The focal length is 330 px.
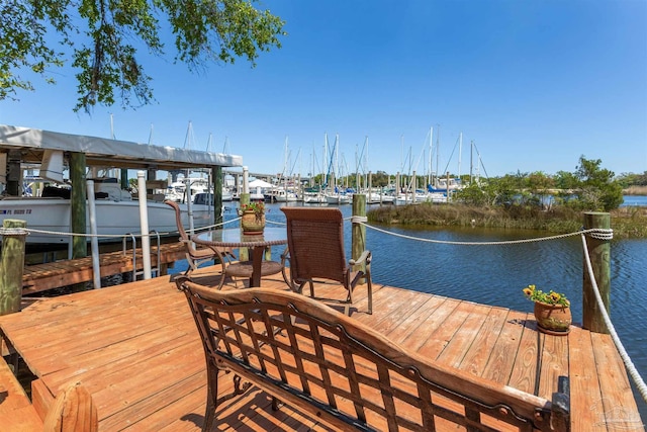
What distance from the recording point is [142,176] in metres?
4.82

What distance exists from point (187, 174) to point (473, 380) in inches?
373

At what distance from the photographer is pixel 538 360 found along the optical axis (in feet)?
7.12

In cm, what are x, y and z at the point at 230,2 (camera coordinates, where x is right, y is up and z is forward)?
(-165, 381, 586)

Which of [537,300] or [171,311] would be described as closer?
[537,300]

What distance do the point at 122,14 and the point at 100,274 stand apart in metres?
4.61

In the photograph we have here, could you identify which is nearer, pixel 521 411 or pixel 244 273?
pixel 521 411

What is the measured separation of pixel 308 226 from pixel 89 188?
4.43 m

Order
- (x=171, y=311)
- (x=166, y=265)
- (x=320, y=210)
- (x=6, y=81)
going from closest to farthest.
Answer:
(x=320, y=210)
(x=171, y=311)
(x=6, y=81)
(x=166, y=265)

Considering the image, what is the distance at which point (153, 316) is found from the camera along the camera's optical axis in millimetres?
3021

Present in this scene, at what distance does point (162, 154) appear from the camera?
6.85 m

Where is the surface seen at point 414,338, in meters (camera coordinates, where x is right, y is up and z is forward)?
(0.71, -0.95, 2.55)

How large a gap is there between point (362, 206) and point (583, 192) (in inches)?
767

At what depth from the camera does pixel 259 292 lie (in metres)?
1.03

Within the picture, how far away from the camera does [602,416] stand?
5.33 ft

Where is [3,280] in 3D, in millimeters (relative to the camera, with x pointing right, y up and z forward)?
(-2786, -563, 2859)

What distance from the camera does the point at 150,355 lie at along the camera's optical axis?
2279 millimetres

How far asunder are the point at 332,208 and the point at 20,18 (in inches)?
268

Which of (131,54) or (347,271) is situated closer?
(347,271)

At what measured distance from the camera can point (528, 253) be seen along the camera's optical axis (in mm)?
11906

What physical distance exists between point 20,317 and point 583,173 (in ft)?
75.1

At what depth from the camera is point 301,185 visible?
52.3 meters

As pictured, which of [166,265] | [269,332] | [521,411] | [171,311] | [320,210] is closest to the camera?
[521,411]
